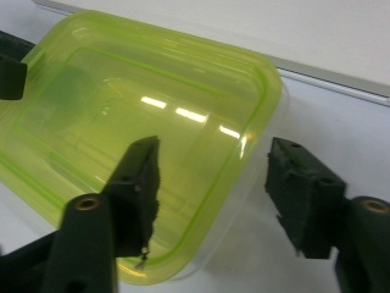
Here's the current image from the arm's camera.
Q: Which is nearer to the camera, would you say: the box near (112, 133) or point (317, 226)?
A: point (317, 226)
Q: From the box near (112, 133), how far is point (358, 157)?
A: 15.1 cm
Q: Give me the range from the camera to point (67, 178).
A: 17.5 cm
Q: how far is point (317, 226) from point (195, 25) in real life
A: 16.7 cm
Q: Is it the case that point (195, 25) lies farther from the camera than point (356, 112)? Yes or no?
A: yes
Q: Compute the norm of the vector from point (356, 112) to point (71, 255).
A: 16.2 cm
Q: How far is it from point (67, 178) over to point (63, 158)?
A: 1.7 cm
